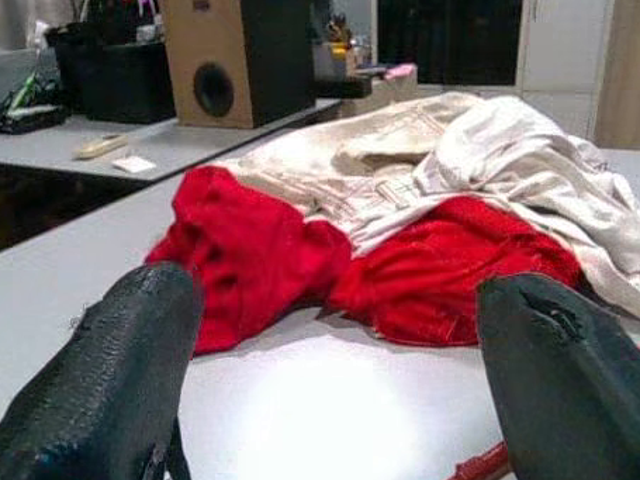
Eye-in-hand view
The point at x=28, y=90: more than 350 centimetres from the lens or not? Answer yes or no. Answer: No.
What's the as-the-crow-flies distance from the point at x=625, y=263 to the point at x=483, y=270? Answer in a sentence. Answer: The point at x=483, y=270 lies at a distance from the point at x=625, y=263 of about 14.0 centimetres.
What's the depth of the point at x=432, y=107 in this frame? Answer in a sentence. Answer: The point at x=432, y=107 appears at a camera distance of 75.4 centimetres.
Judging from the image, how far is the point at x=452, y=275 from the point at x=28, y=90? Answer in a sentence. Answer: distance from the point at x=452, y=275 to the point at x=28, y=90 is roughly 134.3 centimetres
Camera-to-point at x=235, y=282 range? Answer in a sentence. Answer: From the viewpoint of this photo, the point at x=235, y=282 is 50.7 centimetres away.
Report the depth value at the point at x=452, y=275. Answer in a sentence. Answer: From the viewpoint of this photo, the point at x=452, y=275 is 47.9 centimetres away.
